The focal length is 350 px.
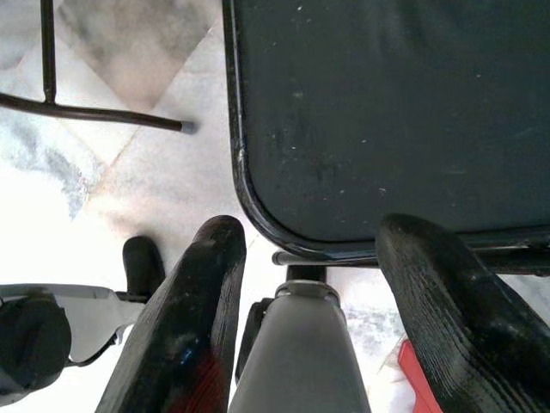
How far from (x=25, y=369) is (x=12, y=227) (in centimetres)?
51.8

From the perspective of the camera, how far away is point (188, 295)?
0.203 ft

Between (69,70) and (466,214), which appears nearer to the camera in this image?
(466,214)

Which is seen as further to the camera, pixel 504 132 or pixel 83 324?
pixel 83 324

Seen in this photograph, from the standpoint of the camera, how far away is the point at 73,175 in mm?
696

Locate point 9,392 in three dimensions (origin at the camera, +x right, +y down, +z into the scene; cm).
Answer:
(-22.6, 16.0, 29.3)

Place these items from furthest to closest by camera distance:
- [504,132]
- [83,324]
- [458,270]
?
[83,324] → [504,132] → [458,270]

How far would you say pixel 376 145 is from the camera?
0.786 feet

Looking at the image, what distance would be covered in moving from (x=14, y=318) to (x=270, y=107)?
28.5 cm

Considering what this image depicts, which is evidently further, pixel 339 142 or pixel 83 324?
pixel 83 324

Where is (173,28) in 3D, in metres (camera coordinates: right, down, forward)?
(-0.211, -0.357, 0.707)

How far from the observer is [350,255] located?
0.240 metres

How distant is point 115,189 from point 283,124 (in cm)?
54.6

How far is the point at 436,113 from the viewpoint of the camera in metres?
0.238

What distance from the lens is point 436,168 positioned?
9.29 inches

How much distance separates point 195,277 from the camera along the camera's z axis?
0.217 feet

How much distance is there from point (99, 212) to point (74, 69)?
0.308 m

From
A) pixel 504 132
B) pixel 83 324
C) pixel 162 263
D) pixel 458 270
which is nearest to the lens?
pixel 458 270

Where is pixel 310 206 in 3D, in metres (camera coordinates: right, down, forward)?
(0.024, 0.003, 0.240)

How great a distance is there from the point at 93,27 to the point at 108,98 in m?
0.160

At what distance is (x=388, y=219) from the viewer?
3.81 inches

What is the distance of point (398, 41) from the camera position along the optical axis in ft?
0.800

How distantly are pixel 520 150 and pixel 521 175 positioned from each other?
1.7 centimetres
